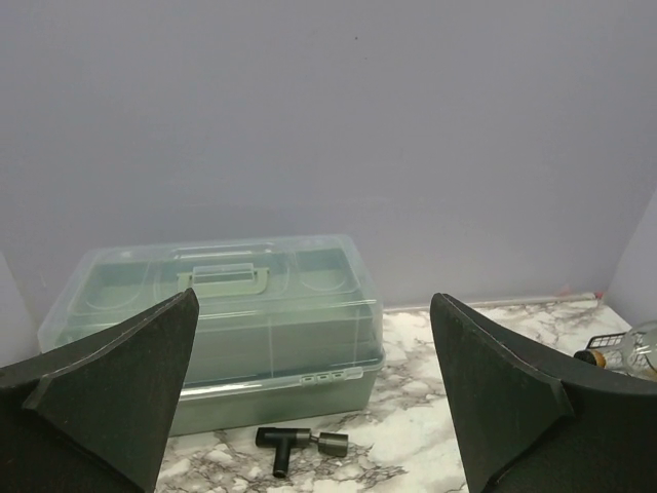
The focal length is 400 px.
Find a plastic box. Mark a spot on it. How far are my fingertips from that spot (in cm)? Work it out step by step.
Where the fingertips would meet: pixel (313, 302), depth ≈ 14.9 cm
Plastic box: pixel (288, 348), depth ≈ 50.7 cm
Ahead = object depth - fingertip depth = 50.7 - 14.9 = 35.8 cm
Right of the fingertips ≈ -4.7 cm
Down from the fingertips ≈ 10.3 cm
Straight-line distance = sqrt(ahead^2 + right^2 + down^2) = sqrt(35.8^2 + (-4.7)^2 + 10.3^2) = 37.5 cm
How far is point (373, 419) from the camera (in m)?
0.601
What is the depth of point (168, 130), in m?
0.594
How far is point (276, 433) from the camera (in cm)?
54.7
